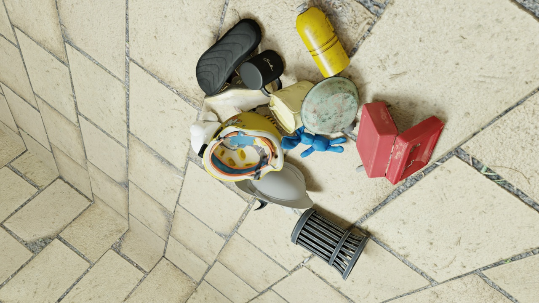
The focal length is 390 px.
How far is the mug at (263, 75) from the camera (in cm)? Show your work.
Opposite edges: (267, 49), (267, 96)
Physical size across the view ~ 12.2 cm
Size in pixels = 96 - 49 = 47 px
Depth = focal length * physical size / size in pixels = 390 * 12.2 / 47 = 101.2 cm
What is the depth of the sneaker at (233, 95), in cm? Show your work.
Opposite edges: (204, 101), (269, 97)
Physical size across the view ~ 19.2 cm
Size in pixels = sqrt((269 - 204)**2 + (101 - 97)**2) = 65 px
Depth = focal length * physical size / size in pixels = 390 * 19.2 / 65 = 115.2 cm
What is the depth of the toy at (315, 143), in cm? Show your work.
Opposite edges: (283, 136), (341, 152)
Physical size across the view ~ 16.9 cm
Size in pixels = sqrt((341 - 283)**2 + (152 - 136)**2) = 60 px
Depth = focal length * physical size / size in pixels = 390 * 16.9 / 60 = 109.8 cm
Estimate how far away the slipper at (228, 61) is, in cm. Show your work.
Opposite edges: (255, 20), (199, 86)
Physical size across the view ~ 23.4 cm
Size in pixels = sqrt((255 - 199)**2 + (86 - 20)**2) = 87 px
Depth = focal length * physical size / size in pixels = 390 * 23.4 / 87 = 104.9 cm
